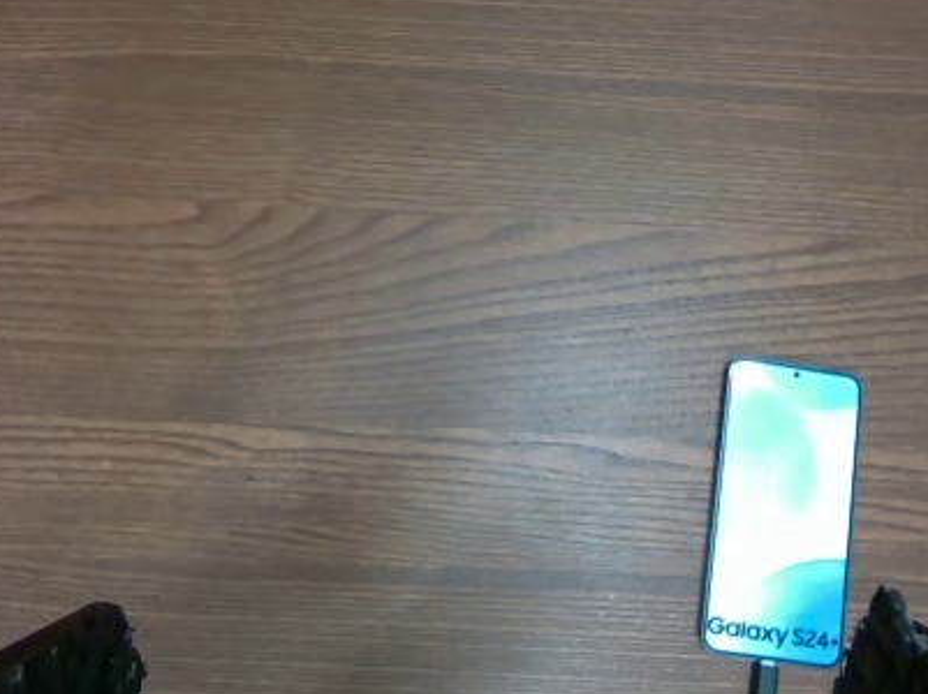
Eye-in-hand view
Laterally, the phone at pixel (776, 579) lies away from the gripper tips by 0.144 meters right.
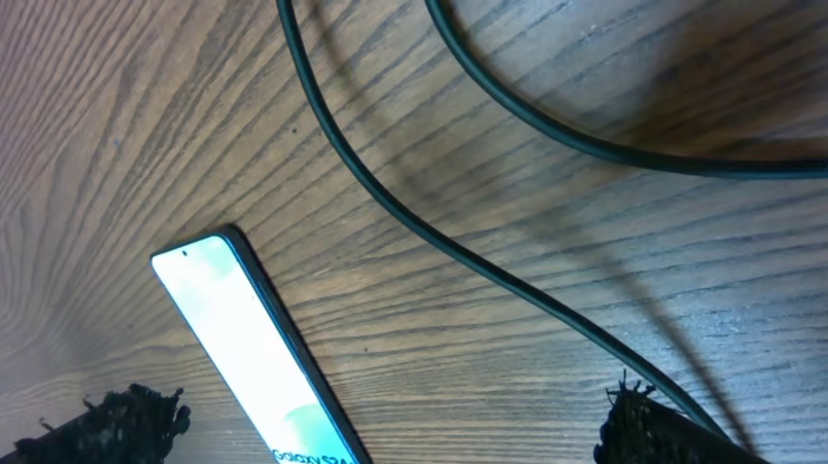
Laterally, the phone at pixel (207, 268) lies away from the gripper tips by 0.093 meters left.
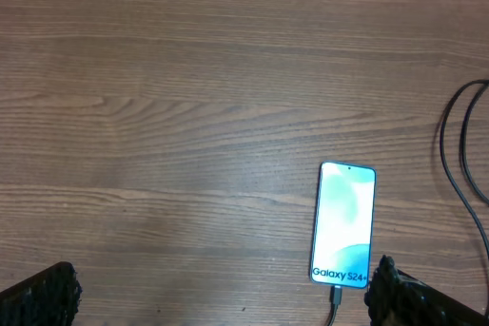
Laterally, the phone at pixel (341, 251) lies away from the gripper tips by 0.144 meters right.
